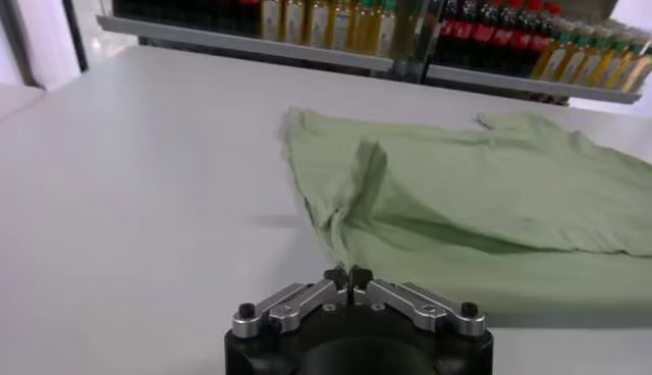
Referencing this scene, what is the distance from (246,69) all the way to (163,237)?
41.1 cm

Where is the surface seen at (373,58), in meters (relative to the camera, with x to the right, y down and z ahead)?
(0.152, -0.431, 1.077)

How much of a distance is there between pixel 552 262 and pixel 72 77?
6.925 ft

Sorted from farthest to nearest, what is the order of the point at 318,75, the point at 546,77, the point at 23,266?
1. the point at 546,77
2. the point at 318,75
3. the point at 23,266

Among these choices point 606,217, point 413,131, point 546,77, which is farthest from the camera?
point 546,77

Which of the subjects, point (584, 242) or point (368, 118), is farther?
point (368, 118)

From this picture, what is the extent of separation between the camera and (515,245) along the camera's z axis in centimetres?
28.8

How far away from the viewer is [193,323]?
0.208m

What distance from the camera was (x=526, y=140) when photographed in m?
0.503

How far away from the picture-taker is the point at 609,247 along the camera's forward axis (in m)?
0.323

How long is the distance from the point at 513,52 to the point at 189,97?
1135mm

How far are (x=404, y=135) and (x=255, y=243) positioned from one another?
0.276m

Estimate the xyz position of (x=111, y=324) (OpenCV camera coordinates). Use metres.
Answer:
(-0.128, 0.078, 0.199)

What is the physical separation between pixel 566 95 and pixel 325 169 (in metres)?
1.286

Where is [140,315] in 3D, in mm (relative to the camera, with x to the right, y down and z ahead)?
(-115, 76, 206)

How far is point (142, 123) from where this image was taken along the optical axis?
15.17 inches

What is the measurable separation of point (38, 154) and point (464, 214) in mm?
412

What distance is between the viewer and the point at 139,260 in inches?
9.36

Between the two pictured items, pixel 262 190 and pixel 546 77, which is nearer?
pixel 262 190

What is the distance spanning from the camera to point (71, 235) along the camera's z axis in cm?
24.5

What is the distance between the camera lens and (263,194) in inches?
12.64

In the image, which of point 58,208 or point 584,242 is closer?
point 58,208

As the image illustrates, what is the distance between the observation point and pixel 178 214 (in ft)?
0.919
